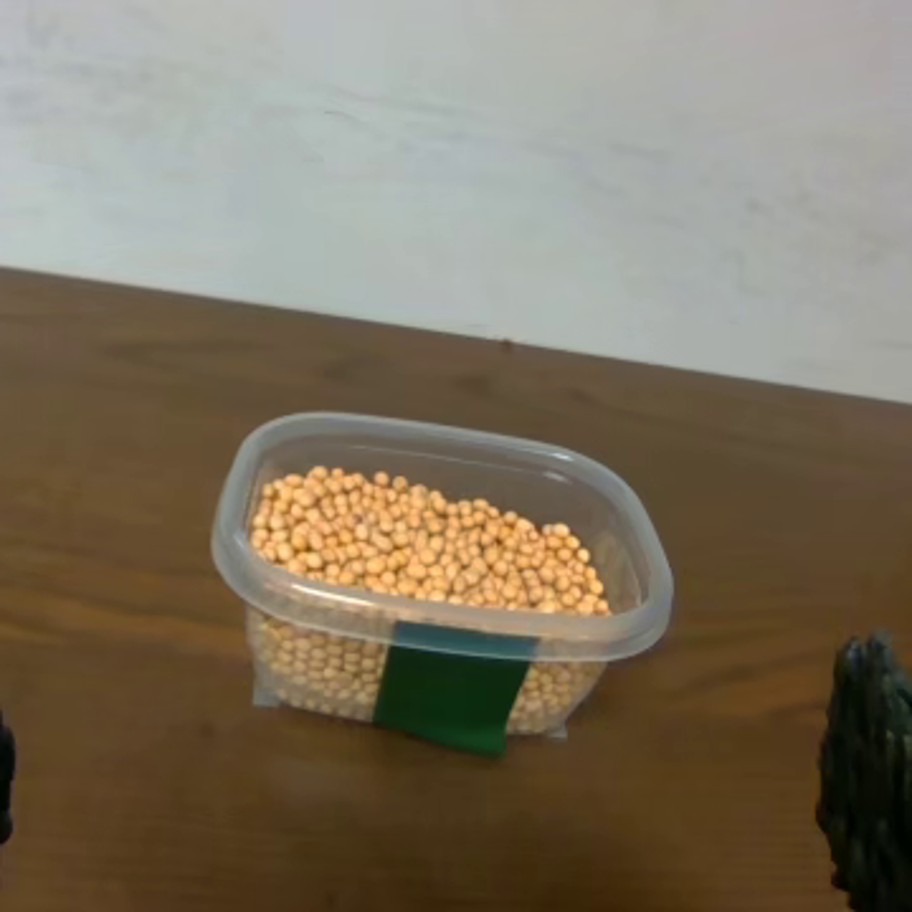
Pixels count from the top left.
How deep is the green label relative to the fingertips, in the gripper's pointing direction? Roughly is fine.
15 centimetres
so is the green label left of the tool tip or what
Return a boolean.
false
